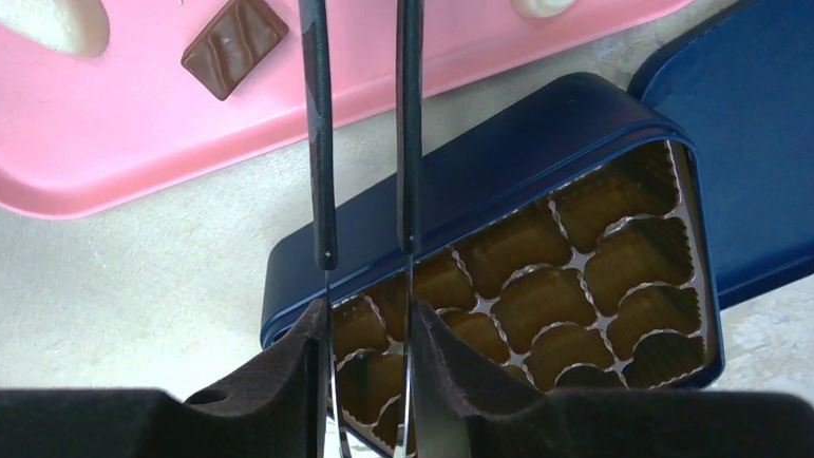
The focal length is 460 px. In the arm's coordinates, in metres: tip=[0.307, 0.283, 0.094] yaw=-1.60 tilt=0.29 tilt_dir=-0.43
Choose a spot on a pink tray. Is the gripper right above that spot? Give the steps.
Pink tray: at (63, 134)
Going straight down, the gripper lands at: (359, 230)
Offset right in the image ≈ -0.114 m
Offset up in the image ≈ 0.036 m
Image right, in the arm's axes = (cos(yaw), sin(yaw)) = (cos(-1.60), sin(-1.60)) = (-0.029, -1.000)
Image up, in the arm's axes = (-sin(yaw), cos(yaw)) = (1.000, -0.029)
Move = offset right × image right + offset up × image up = -0.114 × (-0.029, -1.000) + 0.036 × (1.000, -0.029) = (0.039, 0.113) m
Goal = tip + move = (0.307, 0.283) + (0.039, 0.113) = (0.346, 0.396) m
Distance to move = √(0.039² + 0.113²) = 0.120 m
Lined up (within 0.02 m)? 0.120 ≥ 0.02, so no
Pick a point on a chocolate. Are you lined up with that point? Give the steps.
Chocolate: at (244, 32)
Going straight down, the gripper lands at: (359, 230)
Offset right in the image ≈ -0.035 m
Offset up in the image ≈ 0.072 m
Image right, in the arm's axes = (cos(yaw), sin(yaw)) = (cos(-1.60), sin(-1.60)) = (-0.029, -1.000)
Image up, in the arm's axes = (-sin(yaw), cos(yaw)) = (1.000, -0.029)
Move = offset right × image right + offset up × image up = -0.035 × (-0.029, -1.000) + 0.072 × (1.000, -0.029) = (0.073, 0.033) m
Goal = tip + move = (0.307, 0.283) + (0.073, 0.033) = (0.380, 0.316) m
Distance to move = √(0.073² + 0.033²) = 0.080 m
Lined up (within 0.02 m)? 0.080 ≥ 0.02, so no
